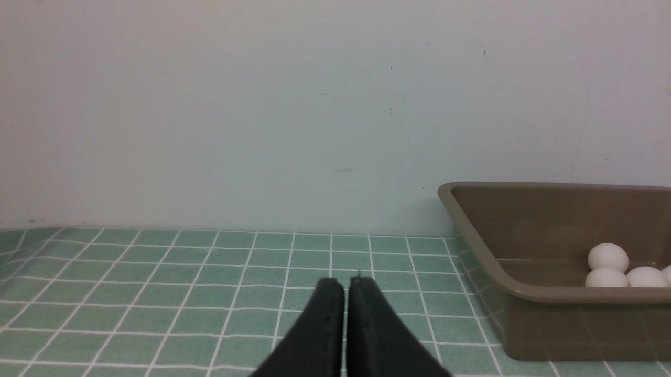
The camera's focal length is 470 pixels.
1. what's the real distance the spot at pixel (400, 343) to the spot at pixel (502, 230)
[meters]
I get 0.493 m.
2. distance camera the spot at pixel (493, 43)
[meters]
0.497 m, roughly.
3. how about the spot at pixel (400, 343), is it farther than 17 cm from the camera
No.
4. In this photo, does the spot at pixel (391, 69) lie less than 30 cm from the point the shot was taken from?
No.
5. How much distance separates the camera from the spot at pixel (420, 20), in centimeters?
It's roughly 48.3 cm from the lens.
